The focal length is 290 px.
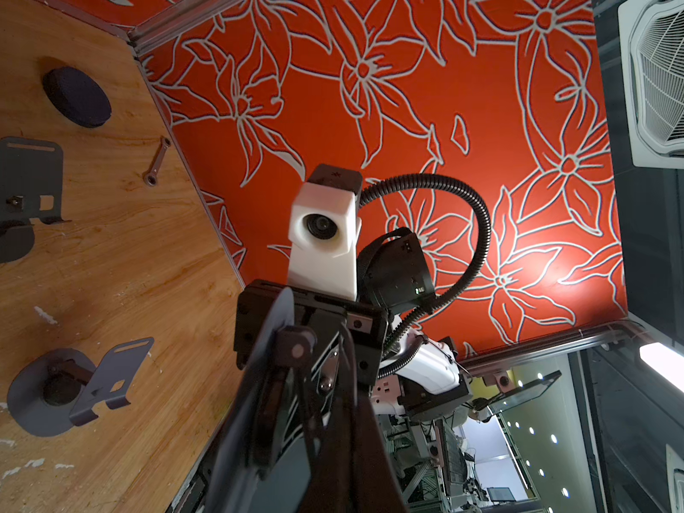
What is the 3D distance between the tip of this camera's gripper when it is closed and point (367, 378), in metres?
0.119

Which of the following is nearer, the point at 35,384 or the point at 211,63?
the point at 35,384

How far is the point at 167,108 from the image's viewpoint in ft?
2.379

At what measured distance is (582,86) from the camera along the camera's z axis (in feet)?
1.947

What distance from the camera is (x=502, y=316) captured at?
0.776 metres

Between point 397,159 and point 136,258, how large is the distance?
56.3 centimetres

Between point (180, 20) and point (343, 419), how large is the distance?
851mm

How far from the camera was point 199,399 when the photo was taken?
1.739ft

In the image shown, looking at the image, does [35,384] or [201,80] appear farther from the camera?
[201,80]

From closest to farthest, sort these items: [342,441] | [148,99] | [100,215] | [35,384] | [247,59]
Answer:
[342,441] < [35,384] < [100,215] < [148,99] < [247,59]

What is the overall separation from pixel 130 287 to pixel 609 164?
3.262 feet

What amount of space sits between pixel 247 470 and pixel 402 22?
0.759 metres

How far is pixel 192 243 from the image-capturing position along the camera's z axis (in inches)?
24.67

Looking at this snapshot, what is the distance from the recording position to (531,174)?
2.159 ft

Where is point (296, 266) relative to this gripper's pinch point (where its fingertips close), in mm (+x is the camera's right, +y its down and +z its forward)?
(-34, -42, 97)

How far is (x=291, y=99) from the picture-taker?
0.682m

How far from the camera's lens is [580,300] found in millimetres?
734

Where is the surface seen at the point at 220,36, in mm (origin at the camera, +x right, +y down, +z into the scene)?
(-279, -476, 661)

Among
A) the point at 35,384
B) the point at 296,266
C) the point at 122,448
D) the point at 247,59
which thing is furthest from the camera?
the point at 247,59

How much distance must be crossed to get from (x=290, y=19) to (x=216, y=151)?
13.19 inches

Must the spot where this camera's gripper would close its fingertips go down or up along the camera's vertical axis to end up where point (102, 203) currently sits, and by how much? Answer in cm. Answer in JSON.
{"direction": "up", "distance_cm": 12.6}

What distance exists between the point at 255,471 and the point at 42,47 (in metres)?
0.651

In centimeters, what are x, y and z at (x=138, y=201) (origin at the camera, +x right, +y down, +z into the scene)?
(-36.3, -9.2, 52.9)

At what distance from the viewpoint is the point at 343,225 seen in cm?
15.6

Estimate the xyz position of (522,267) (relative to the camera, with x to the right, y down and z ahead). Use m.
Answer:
(0.468, 0.026, 0.727)

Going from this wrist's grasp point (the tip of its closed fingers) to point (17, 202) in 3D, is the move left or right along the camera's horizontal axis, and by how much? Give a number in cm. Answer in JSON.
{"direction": "left", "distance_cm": 33.5}

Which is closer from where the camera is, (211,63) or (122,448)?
(122,448)
